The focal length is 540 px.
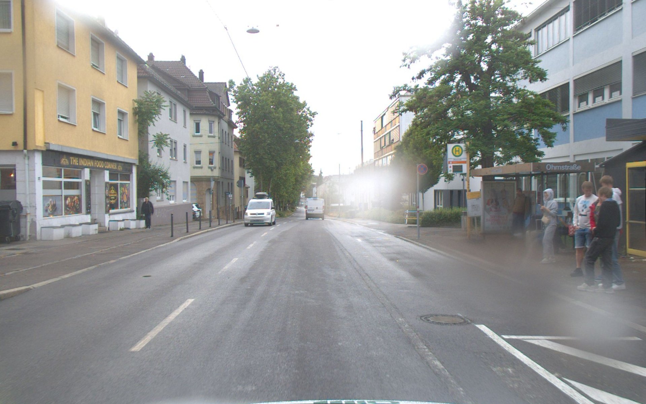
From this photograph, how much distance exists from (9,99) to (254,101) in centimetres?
3977

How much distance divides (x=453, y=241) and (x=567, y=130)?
30.0ft

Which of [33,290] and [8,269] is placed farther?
[8,269]

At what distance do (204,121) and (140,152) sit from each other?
26761mm

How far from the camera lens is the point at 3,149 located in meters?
19.8

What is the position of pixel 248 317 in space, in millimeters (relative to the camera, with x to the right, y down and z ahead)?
(-1061, 1503, 7206)

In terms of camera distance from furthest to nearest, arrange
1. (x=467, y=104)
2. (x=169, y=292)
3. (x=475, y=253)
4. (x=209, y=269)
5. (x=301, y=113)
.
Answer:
(x=301, y=113) → (x=467, y=104) → (x=475, y=253) → (x=209, y=269) → (x=169, y=292)

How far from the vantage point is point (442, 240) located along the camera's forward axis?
832 inches

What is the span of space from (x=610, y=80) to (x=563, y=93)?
4.07m

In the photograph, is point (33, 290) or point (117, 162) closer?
point (33, 290)

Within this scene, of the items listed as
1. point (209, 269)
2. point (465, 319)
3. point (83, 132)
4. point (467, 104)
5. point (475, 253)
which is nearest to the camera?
point (465, 319)

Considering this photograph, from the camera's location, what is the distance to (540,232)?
13497 millimetres

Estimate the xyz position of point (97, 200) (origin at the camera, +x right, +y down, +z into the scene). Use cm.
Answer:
(-1142, 8, 2689)

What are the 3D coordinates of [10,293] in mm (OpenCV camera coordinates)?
(-5250, 1496, 8982)

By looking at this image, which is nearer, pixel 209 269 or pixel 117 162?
pixel 209 269

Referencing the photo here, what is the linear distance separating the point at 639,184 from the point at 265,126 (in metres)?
46.8

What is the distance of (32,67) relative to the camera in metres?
19.8

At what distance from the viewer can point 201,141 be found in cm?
5881

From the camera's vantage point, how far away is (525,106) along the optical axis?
20.9m

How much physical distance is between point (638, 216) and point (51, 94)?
20.5 m

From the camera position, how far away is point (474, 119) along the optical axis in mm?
20787

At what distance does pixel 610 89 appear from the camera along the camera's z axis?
2165 cm

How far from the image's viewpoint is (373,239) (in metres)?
22.8
